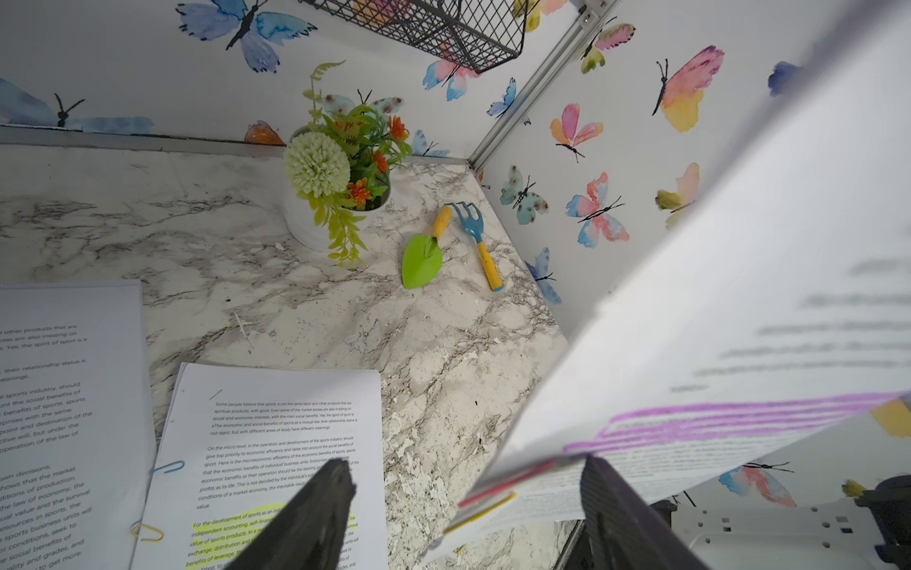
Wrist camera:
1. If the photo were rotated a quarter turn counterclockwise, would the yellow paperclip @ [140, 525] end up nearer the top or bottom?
Bottom.
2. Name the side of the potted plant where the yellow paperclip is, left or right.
Left.
